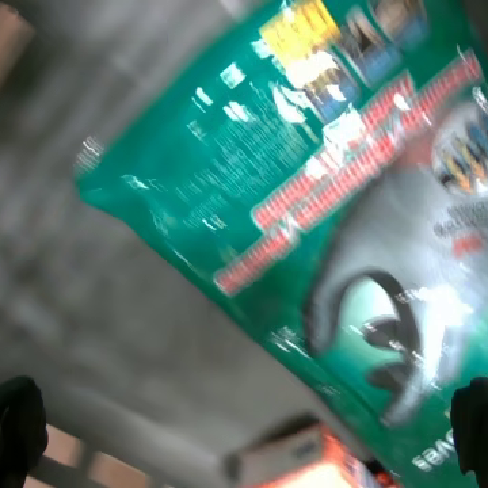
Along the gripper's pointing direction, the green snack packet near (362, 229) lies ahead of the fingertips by 8.5 centimeters.
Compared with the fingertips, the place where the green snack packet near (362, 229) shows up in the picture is higher.
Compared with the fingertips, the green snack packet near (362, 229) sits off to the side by 4.3 centimeters right.
